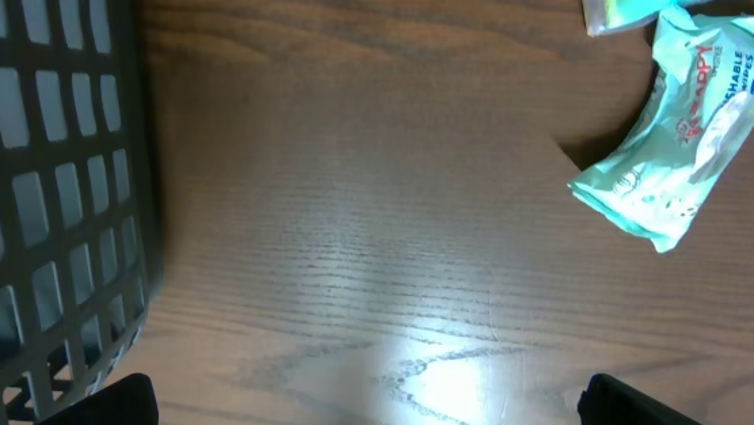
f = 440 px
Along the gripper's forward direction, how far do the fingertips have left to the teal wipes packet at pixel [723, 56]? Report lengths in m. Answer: Looks like 0.144 m.
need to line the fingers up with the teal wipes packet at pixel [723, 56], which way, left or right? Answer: Right.
